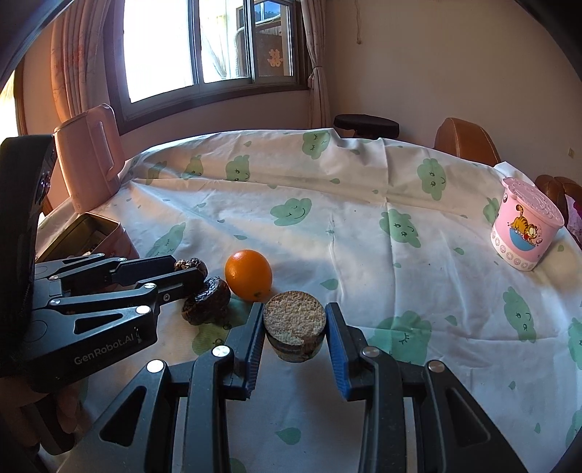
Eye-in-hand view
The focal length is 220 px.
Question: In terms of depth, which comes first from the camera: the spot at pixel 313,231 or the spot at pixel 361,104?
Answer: The spot at pixel 313,231.

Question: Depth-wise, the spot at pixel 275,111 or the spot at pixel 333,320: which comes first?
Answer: The spot at pixel 333,320.

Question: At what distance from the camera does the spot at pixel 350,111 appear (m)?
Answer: 2.00 m.

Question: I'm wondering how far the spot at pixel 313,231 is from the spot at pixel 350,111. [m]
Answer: 2.38 m.

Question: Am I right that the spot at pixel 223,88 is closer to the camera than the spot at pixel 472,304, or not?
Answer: No.

